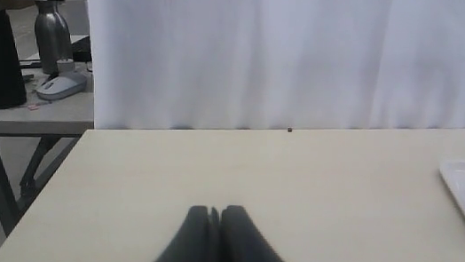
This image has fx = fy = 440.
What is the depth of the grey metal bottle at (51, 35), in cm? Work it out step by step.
Real size: about 6.8 cm
Edges: (37, 38), (69, 33)
Size in pixels = sqrt((69 - 37)^2 + (38 - 33)^2) = 32 px
Distance from the camera = focal length * real size / size in pixels = 440 * 6.8 / 32 = 93.5 cm
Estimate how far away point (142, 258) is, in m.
0.426
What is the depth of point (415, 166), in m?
0.578
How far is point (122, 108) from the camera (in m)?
0.675
